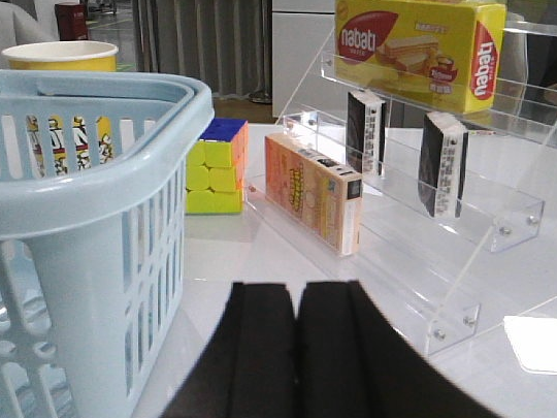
the orange box at column 310, row 192 → the white square at column 552, row 344 length: 24.5 centimeters.
farther target (the nabati box at column 418, row 35, the white square at column 552, row 344): The nabati box.
the nabati box at column 418, row 35 → the colour cube at column 216, row 165 length: 24.6 centimeters.
point-to-point distance the tissue at column 441, row 163–the spot at pixel column 134, row 365: 26.5 centimeters.
depth of the orange box at column 310, row 192: 51.5 centimeters.
